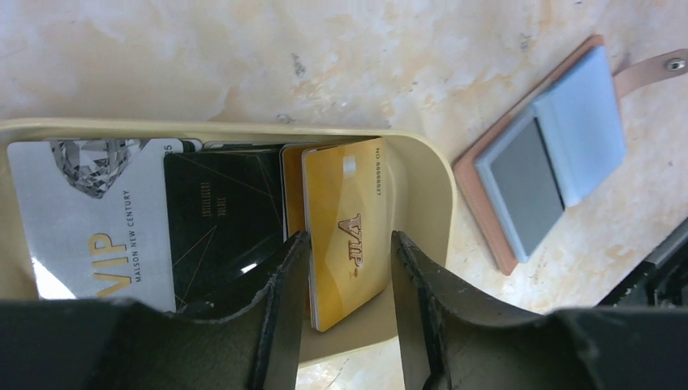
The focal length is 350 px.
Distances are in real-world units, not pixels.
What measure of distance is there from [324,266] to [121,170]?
87 mm

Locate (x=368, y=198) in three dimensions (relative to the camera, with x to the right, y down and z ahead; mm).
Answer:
(9, 2, 170)

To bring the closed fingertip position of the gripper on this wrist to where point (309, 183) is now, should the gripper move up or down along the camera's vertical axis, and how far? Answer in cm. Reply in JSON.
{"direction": "up", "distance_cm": 2.4}

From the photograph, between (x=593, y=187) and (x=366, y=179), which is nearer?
(x=366, y=179)

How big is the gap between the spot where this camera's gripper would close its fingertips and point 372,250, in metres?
0.03

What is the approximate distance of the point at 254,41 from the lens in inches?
6.06

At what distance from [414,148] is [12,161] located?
159mm

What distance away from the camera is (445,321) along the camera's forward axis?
62mm

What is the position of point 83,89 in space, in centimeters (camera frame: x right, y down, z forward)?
(-10.1, -4.0, 13.1)

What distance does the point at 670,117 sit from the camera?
12.80 inches

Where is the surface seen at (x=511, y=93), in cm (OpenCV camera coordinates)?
(10.6, -6.7, 22.9)

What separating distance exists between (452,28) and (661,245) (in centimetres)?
36.5

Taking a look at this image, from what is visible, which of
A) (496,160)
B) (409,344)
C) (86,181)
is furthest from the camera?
(496,160)

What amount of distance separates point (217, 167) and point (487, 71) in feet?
0.56

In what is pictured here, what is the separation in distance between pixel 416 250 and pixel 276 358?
0.197ft

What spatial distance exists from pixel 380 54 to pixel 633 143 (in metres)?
0.27

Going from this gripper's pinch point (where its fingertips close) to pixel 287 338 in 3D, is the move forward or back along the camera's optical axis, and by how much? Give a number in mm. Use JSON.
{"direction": "back", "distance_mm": 58}

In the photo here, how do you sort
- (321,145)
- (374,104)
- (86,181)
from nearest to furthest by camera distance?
(86,181), (321,145), (374,104)

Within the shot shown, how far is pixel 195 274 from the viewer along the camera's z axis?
14.0 centimetres

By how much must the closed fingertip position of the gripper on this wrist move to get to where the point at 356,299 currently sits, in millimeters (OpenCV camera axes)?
(3, 32, 22)

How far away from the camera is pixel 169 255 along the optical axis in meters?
0.13

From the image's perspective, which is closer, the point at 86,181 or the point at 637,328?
the point at 637,328

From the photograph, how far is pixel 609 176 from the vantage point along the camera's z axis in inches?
11.89

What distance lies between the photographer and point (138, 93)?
139 mm

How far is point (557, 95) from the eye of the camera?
0.23 metres

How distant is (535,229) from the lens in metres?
0.25

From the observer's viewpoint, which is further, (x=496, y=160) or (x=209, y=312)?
(x=496, y=160)
